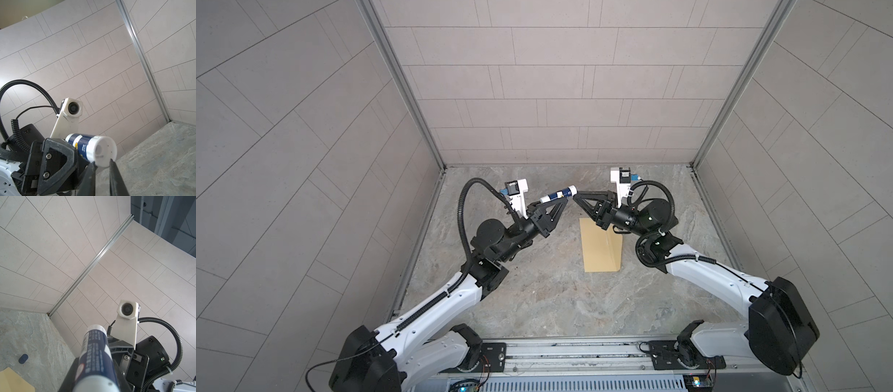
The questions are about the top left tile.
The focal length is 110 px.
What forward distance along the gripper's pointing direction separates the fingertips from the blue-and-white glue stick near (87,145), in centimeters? Around 2.0 centimeters
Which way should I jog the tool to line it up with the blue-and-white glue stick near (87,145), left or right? Left
